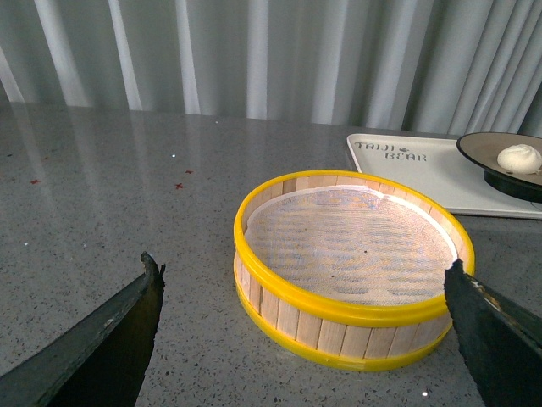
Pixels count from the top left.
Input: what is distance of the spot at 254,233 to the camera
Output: 34.3 centimetres
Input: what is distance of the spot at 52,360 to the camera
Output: 6.3 centimetres
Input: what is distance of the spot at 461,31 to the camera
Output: 63.2 centimetres
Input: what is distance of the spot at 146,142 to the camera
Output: 63.2 centimetres
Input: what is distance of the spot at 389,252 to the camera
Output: 34.6 centimetres
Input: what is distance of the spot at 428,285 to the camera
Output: 30.9 centimetres
